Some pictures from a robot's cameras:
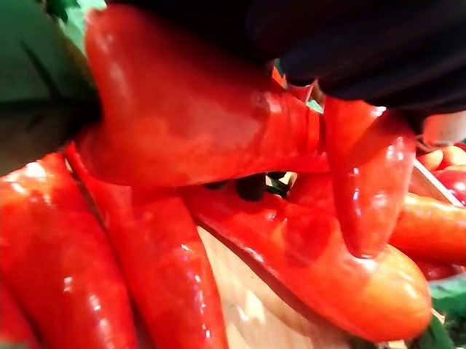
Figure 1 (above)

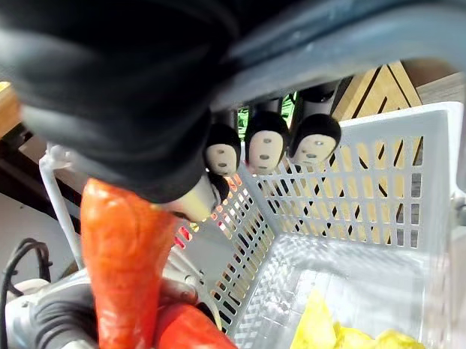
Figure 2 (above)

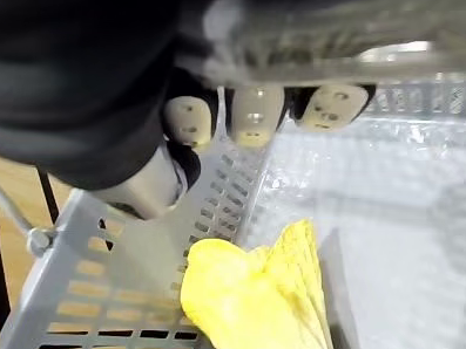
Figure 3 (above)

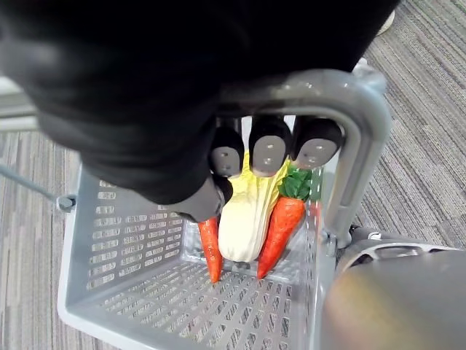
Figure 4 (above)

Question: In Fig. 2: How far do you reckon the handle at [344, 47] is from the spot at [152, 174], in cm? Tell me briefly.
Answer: The distance is about 6.1 cm.

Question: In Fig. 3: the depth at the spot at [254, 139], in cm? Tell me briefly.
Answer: 10.5 cm, roughly.

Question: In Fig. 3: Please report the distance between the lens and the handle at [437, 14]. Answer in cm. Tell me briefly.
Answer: Maybe 5.1 cm.

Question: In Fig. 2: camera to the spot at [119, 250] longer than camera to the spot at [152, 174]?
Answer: yes

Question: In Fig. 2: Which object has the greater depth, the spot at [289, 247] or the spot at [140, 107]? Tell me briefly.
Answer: The spot at [289, 247] is further.

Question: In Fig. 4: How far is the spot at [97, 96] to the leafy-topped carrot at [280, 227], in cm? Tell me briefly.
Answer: Approximately 32.5 cm.

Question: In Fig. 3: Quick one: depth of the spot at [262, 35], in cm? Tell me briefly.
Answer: Its depth is about 6.1 cm.

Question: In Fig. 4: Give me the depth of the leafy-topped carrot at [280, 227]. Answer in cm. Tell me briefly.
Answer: About 34.1 cm.

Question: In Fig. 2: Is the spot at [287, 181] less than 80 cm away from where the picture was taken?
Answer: yes

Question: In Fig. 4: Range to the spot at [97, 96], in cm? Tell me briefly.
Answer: I'd say 4.9 cm.

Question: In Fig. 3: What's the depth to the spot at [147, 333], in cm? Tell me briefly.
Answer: 25.2 cm.

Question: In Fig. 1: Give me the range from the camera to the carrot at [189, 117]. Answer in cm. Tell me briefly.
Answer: I'd say 6.1 cm.

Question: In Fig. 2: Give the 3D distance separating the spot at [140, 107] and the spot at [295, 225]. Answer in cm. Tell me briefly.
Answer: ~37.4 cm

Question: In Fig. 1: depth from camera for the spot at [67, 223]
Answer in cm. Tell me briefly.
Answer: 9.4 cm or so.

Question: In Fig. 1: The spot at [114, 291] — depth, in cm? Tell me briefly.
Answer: Approximately 9.0 cm.

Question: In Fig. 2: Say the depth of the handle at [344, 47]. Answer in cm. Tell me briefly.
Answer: 5.2 cm.

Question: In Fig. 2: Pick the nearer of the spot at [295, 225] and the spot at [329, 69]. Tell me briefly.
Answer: Going with the spot at [329, 69].

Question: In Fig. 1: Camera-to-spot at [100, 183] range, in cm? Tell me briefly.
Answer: The camera is 10.5 cm from the spot at [100, 183].

